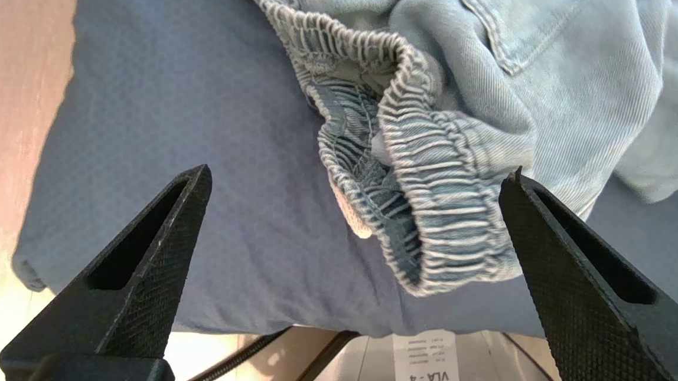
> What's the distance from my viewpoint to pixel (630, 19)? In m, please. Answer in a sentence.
The estimated depth of pixel (630, 19) from the camera is 0.206 metres.
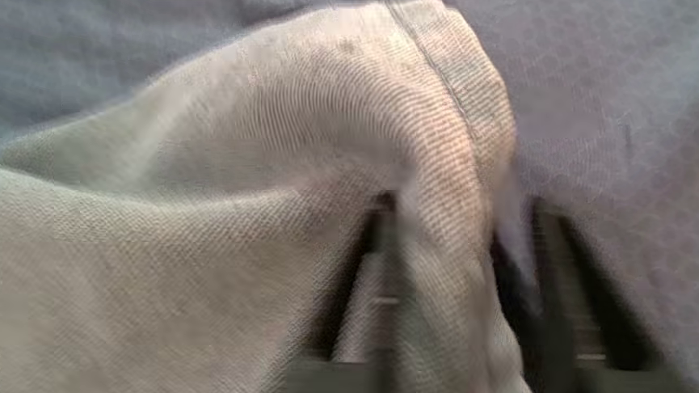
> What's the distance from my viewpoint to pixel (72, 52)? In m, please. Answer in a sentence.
The estimated depth of pixel (72, 52) from the camera is 0.221 metres.
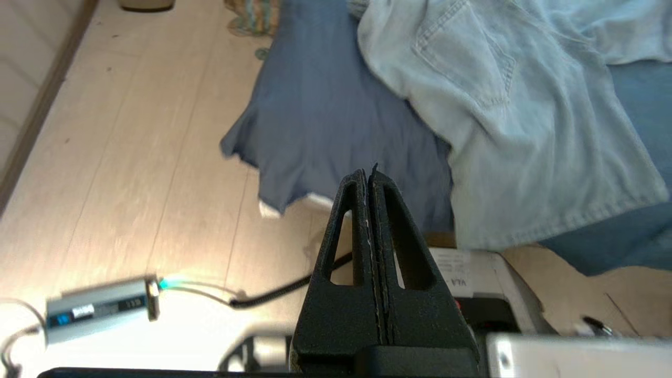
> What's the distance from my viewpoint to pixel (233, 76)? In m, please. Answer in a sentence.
The estimated depth of pixel (233, 76) from the camera is 1.155 metres.
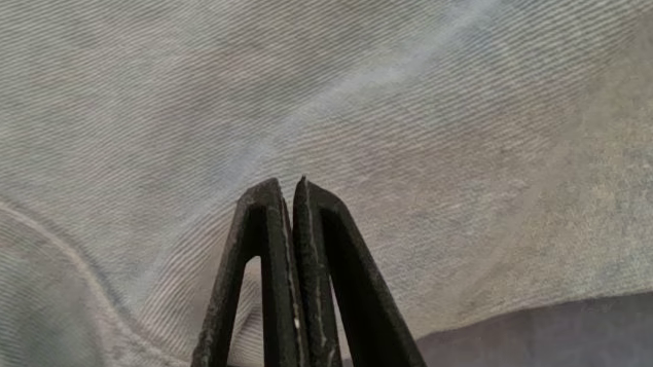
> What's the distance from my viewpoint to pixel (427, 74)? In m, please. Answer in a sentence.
The estimated depth of pixel (427, 74) from the camera is 0.164 metres.
